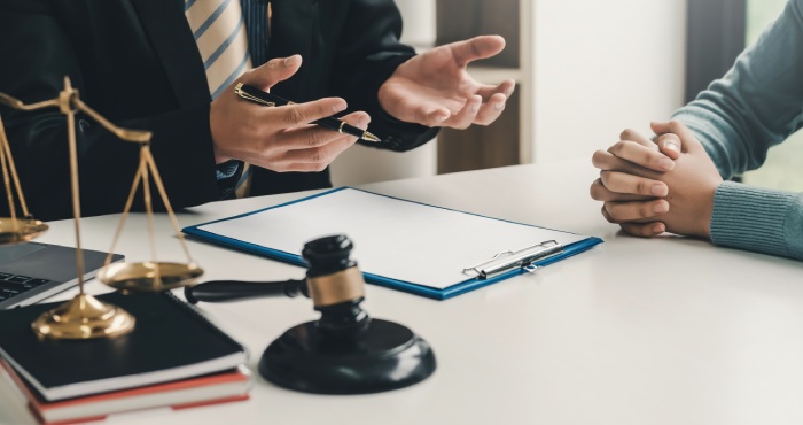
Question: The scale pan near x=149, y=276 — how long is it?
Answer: Approximately 0.07 meters.

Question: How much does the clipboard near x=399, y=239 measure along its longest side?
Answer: Approximately 0.35 meters.

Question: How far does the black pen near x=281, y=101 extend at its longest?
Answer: Approximately 0.14 meters.

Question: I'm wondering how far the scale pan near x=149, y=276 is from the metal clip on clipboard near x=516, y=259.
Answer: Approximately 0.35 meters.

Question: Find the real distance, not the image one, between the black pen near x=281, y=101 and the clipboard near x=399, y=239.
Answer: Approximately 0.19 meters.

